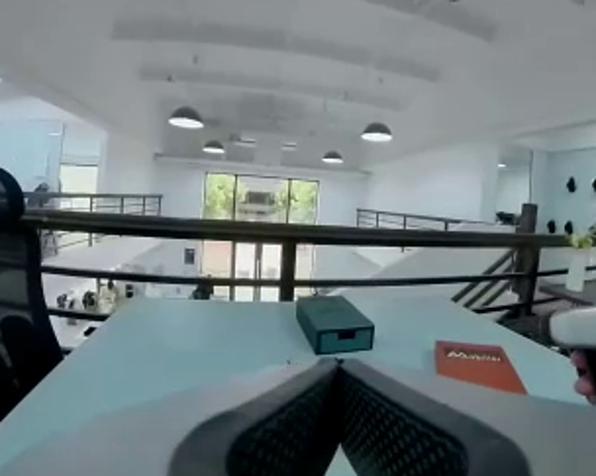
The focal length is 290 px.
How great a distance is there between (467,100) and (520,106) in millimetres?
1041

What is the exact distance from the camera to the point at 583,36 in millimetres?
2123

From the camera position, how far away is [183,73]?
15.938 ft

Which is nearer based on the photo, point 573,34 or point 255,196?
point 573,34

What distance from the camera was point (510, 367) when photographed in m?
0.53

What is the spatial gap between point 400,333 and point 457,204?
436.8 cm

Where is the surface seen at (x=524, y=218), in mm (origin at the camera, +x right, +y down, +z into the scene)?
(2723, -206, 2974)

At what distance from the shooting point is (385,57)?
4.14m

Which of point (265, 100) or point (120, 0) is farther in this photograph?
point (265, 100)

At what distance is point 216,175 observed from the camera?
6.61 metres

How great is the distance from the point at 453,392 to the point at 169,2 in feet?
15.73

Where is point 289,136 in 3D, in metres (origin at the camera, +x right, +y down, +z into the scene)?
(-0.222, -2.275, 6.376)

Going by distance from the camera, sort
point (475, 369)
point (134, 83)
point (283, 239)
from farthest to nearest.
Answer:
point (134, 83) > point (283, 239) > point (475, 369)

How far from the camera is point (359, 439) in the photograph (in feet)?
0.29

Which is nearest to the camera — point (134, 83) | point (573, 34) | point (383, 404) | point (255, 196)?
point (383, 404)

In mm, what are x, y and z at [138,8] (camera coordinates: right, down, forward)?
(-2307, -3121, 3222)

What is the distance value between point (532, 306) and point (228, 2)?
4.60 meters

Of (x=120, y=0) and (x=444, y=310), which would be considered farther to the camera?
(x=120, y=0)

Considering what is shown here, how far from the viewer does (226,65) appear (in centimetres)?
472.0

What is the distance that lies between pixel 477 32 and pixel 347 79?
236.4 centimetres

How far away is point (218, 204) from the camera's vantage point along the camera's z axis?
6696 mm

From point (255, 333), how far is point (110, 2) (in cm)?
475.1

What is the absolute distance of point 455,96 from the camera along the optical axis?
4352mm
